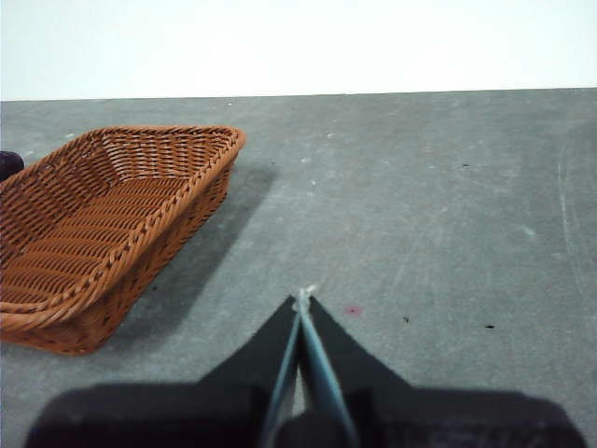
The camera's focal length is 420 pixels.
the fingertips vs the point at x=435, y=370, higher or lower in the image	higher
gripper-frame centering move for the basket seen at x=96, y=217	206 mm to the left, then 73 mm down
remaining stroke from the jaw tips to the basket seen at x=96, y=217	276 mm
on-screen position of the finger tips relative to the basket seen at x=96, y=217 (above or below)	below
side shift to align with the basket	206 mm to the left
